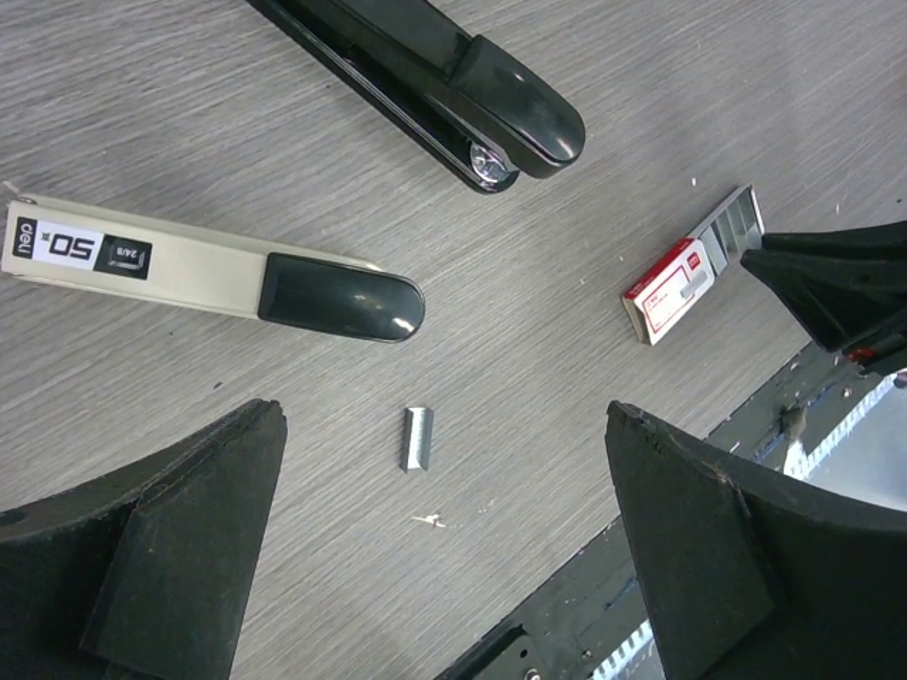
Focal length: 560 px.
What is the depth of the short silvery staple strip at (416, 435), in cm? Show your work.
True size ≈ 3.6 cm
Edge pixels: (413, 470), (419, 407)
Size in pixels = sqrt((419 - 413)^2 + (470 - 407)^2) = 63 px
Depth = focal length * true size / size in pixels = 560 * 3.6 / 63 = 32.0 cm
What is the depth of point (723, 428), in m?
0.443
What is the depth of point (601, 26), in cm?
31.4
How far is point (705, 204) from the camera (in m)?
0.384
